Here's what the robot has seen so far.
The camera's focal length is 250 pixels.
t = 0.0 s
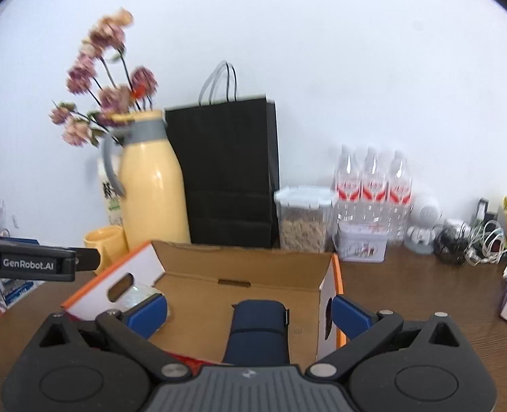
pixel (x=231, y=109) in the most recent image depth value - 49.9 centimeters
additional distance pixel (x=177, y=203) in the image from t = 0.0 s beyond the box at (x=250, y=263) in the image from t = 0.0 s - 8.0 centimeters
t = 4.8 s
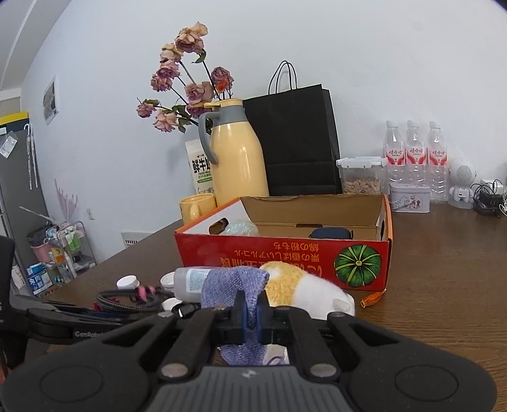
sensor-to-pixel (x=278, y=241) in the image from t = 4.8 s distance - 31.7 centimeters
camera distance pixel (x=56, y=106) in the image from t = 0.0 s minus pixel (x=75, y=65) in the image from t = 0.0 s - 37.2 centimeters
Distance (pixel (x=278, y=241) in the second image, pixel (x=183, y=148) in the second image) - 78.1 centimeters
